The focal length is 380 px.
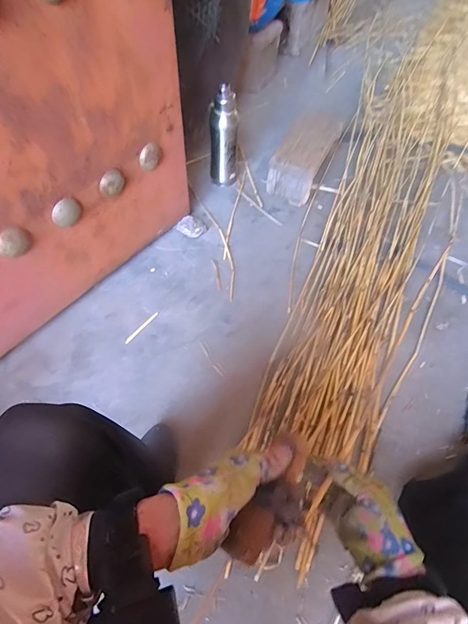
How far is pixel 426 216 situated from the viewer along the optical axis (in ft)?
3.759

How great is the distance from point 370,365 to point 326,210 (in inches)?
21.03

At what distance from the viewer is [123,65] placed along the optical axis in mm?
685

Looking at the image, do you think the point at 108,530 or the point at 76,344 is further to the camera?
the point at 76,344

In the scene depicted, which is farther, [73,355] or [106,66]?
[73,355]

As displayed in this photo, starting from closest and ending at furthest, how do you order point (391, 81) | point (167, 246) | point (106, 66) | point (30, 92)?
point (30, 92) < point (106, 66) < point (167, 246) < point (391, 81)

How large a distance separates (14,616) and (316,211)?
1135mm

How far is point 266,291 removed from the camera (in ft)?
3.277

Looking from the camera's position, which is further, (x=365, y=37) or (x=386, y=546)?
(x=365, y=37)

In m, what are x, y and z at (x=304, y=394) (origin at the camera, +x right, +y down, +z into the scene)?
(0.153, 0.178, 0.829)

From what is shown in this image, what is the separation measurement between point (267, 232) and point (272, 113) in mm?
618

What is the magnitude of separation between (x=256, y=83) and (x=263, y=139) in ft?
0.991

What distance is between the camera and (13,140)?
0.616m

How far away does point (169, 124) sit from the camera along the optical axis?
0.853 m

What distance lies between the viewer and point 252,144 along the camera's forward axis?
4.436 ft

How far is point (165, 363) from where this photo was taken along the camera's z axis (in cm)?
89.1

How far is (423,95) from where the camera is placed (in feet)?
4.875

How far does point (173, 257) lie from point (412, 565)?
2.879 ft

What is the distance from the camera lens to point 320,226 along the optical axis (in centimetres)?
114.7

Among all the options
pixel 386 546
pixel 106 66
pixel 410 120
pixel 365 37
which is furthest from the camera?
pixel 365 37

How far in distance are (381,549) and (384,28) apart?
215.2 cm

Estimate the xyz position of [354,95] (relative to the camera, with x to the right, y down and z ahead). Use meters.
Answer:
(0.485, -0.869, 1.538)

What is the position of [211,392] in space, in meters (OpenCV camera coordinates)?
(-0.051, 0.181, 0.858)
